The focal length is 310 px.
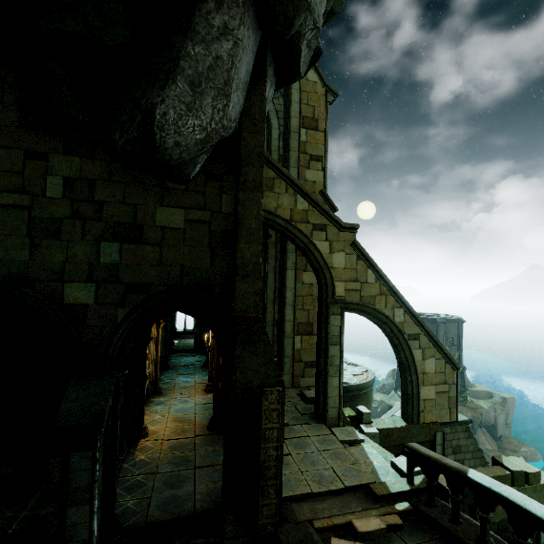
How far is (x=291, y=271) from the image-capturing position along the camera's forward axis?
1544cm

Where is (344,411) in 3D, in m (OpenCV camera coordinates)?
(3.04, 5.85, 12.68)

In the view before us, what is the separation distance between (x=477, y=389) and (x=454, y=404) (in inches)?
1307

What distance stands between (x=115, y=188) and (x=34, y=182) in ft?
4.39

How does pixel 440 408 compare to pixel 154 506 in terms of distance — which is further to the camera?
pixel 440 408

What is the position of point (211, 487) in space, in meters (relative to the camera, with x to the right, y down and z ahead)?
(-1.51, 5.40, 7.74)

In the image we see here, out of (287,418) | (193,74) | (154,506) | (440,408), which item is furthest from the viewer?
(440,408)

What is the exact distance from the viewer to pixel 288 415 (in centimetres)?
1181

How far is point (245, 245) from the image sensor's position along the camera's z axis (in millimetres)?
6636

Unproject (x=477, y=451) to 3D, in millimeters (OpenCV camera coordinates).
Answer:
(8905, 7768, 12857)

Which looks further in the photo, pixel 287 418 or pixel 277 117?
pixel 277 117

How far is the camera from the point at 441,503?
714 centimetres

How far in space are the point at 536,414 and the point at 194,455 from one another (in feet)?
258

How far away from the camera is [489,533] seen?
18.7ft

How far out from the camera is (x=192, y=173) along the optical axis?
625cm

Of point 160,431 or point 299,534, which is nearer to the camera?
point 299,534

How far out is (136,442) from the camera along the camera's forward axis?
9914mm

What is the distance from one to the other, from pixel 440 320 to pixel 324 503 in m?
32.7

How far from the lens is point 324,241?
11452 mm

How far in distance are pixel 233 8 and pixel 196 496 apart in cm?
1045

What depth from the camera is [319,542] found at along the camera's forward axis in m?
5.94

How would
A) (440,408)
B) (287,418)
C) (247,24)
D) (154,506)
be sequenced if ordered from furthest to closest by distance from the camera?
(440,408), (287,418), (154,506), (247,24)

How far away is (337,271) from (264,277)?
2.80 meters
